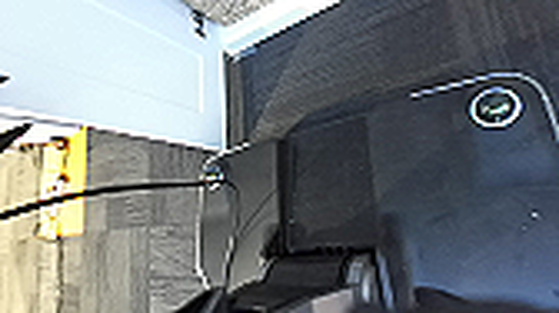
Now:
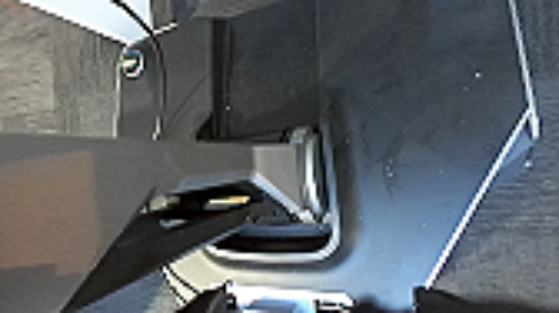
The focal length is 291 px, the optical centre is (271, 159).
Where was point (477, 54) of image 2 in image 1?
[532, 194]
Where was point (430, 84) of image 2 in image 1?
[486, 220]
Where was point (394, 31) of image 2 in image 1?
[443, 165]
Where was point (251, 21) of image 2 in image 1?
[311, 141]
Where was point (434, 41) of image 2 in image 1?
[484, 177]
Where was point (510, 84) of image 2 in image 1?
out of view
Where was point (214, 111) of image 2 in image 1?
[280, 225]
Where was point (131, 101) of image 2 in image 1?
[212, 208]
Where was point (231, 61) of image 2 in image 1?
[294, 176]
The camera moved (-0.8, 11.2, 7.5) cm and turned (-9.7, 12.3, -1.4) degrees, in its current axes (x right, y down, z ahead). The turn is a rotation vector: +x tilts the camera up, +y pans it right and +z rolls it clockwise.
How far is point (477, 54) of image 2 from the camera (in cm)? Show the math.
Same point in image 1: (532, 194)
Lens distortion: small
Corrected for the turn = (532, 194) rotated by (9.7, -12.3, 1.4) degrees = (435, 148)
Disparity in y = 148 - 54 = 94 px
Pixels from centre = 148 - 159 = -11 px
Depth = (focal length × move down - pixels from centre × move ahead) / disparity = (291 × 11.2 - (-11) × 7.5) / 94 = (3259.2 - (-82.5)) / 94 = 3341.7 / 94 = 35.5 cm
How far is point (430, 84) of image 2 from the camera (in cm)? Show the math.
Same point in image 1: (486, 220)
Lens distortion: small
Corrected for the turn = (486, 220) rotated by (9.7, -12.3, 1.4) degrees = (398, 169)
Disparity in y = 169 - 84 = 85 px
Pixels from centre = 169 - 159 = 10 px
Depth = (focal length × move down - pixels from centre × move ahead) / disparity = (291 × 11.2 - 10 × 7.5) / 85 = (3259.2 - 75) / 85 = 3184.2 / 85 = 37.5 cm
